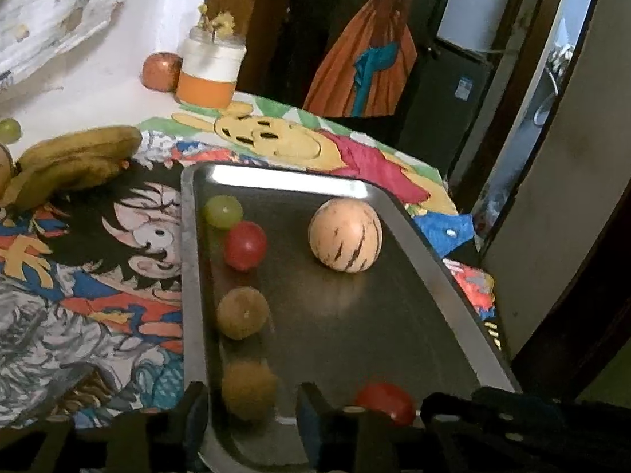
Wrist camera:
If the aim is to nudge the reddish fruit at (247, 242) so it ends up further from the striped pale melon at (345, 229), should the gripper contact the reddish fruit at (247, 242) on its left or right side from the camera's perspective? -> right
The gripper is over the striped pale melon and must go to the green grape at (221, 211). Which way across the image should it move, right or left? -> left
